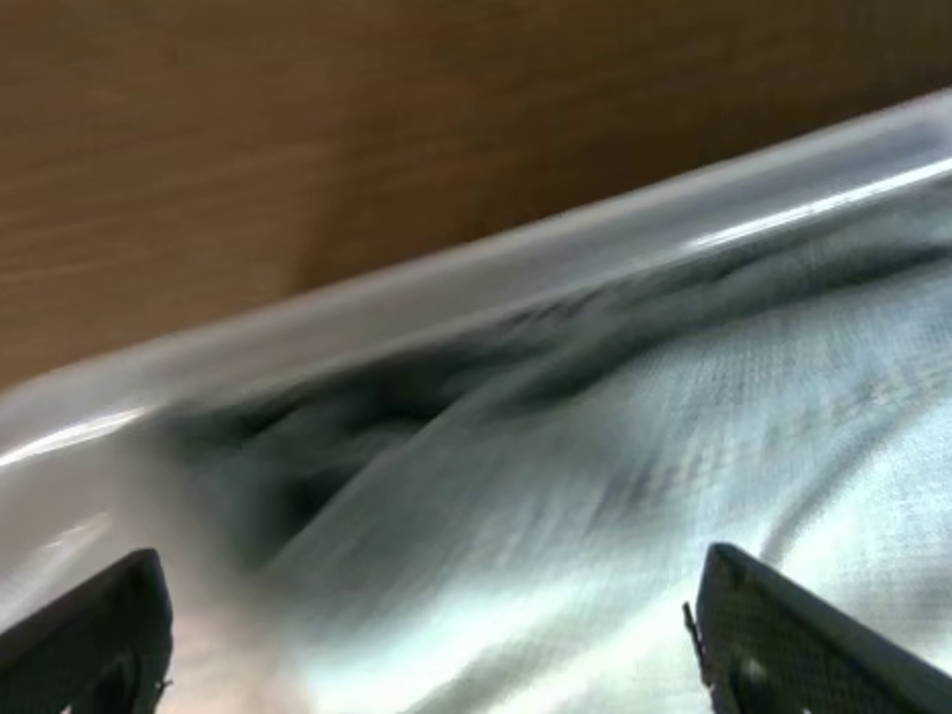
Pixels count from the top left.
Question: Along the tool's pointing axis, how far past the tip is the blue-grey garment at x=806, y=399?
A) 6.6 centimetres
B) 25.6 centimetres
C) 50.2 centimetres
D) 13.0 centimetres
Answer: D) 13.0 centimetres

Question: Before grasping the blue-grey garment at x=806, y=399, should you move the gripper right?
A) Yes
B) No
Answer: A) Yes

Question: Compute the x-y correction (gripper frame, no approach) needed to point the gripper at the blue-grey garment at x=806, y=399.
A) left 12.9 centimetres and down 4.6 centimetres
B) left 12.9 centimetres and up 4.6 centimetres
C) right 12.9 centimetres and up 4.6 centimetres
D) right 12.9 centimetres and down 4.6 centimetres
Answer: D) right 12.9 centimetres and down 4.6 centimetres

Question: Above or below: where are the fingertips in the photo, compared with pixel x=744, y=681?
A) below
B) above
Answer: B) above

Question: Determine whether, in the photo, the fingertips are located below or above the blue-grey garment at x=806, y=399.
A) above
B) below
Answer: B) below

